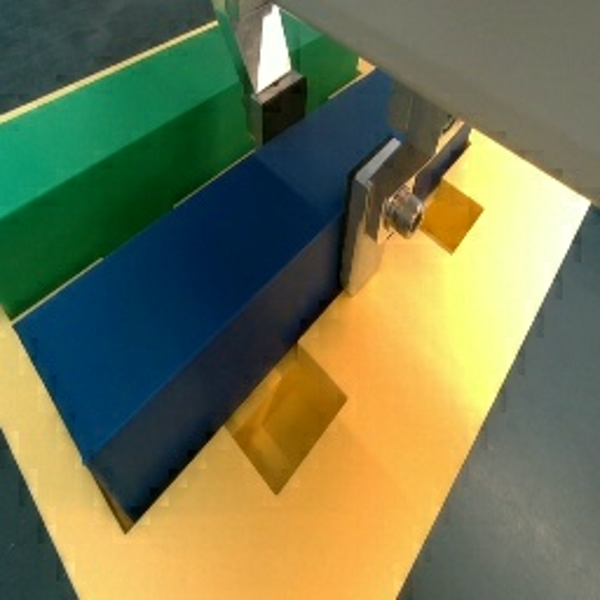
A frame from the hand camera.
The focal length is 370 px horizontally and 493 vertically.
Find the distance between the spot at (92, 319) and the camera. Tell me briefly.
The camera is 9.0cm from the spot at (92, 319).
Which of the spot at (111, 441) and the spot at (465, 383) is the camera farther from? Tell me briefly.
the spot at (465, 383)
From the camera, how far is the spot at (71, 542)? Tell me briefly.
It's about 9.3cm away.
